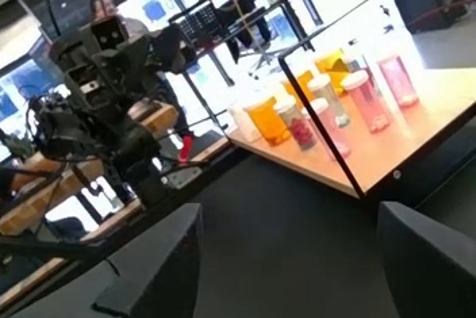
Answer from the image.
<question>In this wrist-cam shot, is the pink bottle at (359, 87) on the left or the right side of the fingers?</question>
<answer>right</answer>
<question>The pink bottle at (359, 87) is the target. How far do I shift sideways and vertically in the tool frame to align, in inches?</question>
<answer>right 4.1 and down 2.1</answer>
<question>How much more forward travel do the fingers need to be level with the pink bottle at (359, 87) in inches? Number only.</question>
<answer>15.8</answer>
